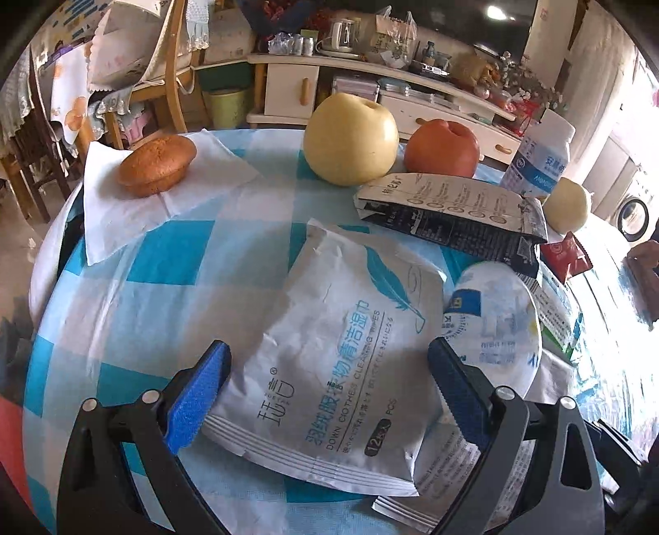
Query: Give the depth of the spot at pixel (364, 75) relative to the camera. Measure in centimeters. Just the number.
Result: 94.8
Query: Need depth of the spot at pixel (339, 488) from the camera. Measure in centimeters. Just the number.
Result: 7.6
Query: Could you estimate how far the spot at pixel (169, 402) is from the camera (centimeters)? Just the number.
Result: 6.2
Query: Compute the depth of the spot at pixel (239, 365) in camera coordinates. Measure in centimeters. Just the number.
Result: 10.2
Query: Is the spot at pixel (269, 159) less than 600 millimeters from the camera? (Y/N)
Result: Y
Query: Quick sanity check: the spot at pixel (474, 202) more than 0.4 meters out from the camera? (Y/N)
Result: N
